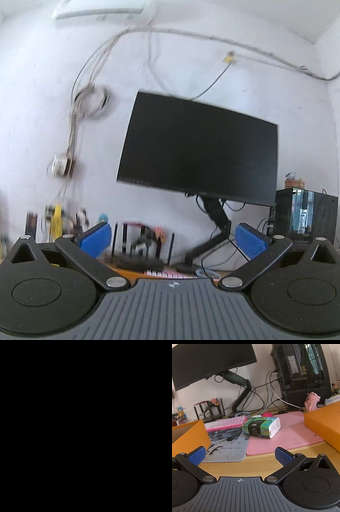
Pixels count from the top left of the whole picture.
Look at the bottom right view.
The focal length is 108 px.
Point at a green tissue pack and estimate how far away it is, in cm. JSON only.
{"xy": [261, 428], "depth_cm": 37.5}
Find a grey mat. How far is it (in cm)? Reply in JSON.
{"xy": [227, 447], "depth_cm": 39.5}
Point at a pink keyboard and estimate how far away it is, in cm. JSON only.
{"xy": [226, 423], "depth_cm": 62.9}
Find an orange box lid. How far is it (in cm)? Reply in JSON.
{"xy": [332, 425], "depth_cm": 22.5}
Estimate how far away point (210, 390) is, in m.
0.874
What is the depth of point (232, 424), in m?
0.595
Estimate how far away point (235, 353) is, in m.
0.525
